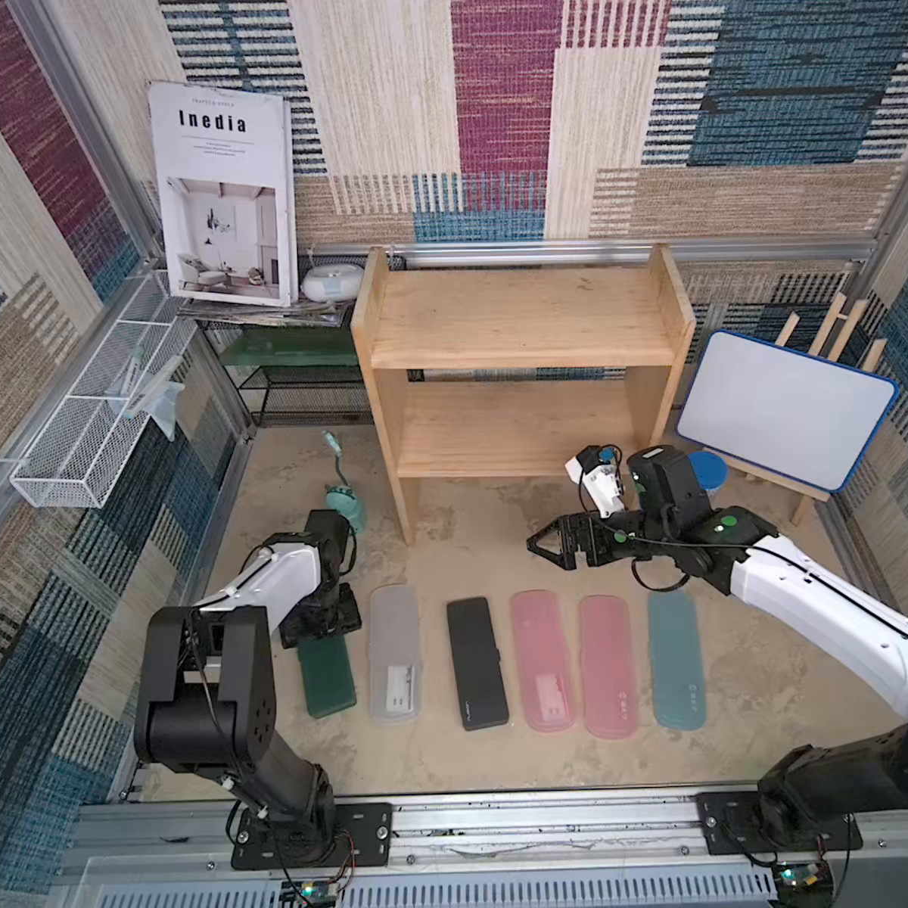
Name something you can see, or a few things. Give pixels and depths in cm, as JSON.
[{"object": "plain pink pencil case", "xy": [607, 648], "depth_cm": 91.0}, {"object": "black pencil case", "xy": [480, 677], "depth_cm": 86.4}, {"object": "black wire rack green top", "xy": [288, 377], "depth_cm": 117.1}, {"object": "blue framed whiteboard", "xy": [744, 390], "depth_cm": 95.0}, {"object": "wooden shelf unit", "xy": [468, 371], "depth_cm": 119.3}, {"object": "white wire mesh basket", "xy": [76, 461], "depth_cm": 71.5}]
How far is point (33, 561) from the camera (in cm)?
70.6
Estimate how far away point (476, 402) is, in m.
0.960
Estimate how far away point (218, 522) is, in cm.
113.7
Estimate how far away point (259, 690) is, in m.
0.478
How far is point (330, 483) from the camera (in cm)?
99.4
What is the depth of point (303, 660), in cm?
88.4
